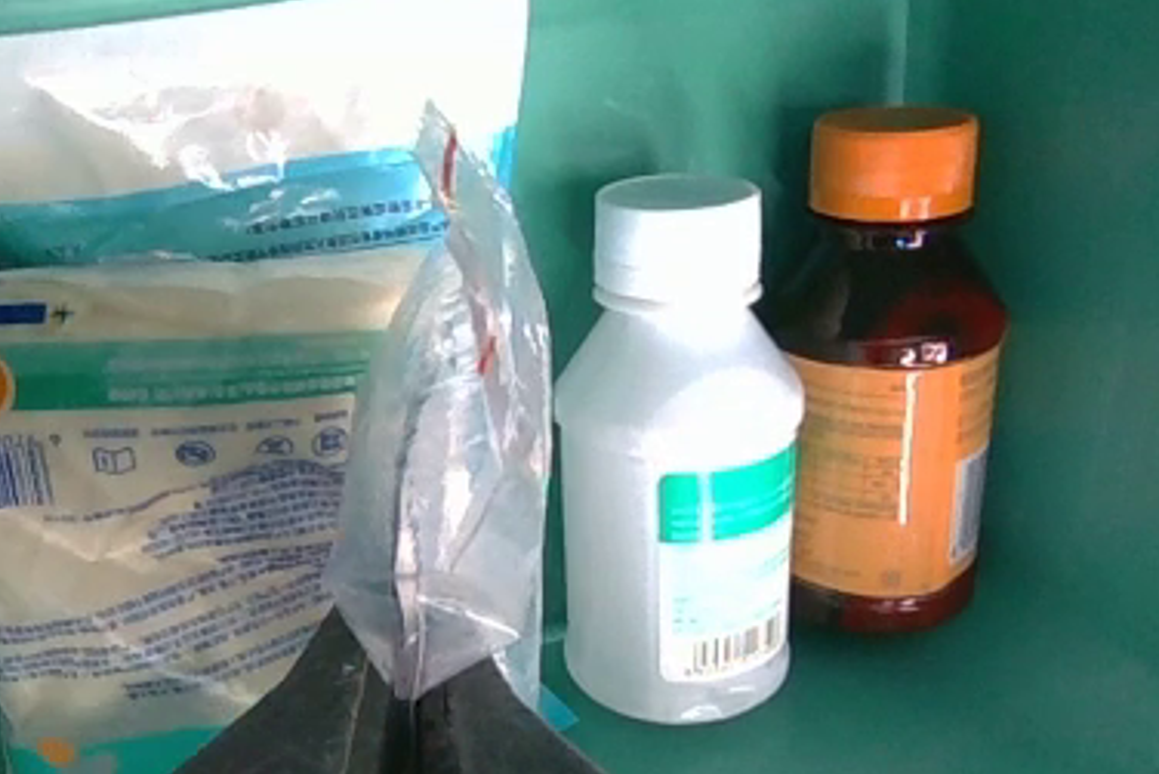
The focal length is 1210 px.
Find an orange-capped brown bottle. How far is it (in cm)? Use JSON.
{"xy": [892, 387], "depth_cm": 22.1}
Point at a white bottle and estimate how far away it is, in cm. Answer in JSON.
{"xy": [679, 454], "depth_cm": 21.0}
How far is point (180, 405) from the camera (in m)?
0.170
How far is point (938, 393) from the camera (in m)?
0.221
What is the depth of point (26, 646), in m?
0.184
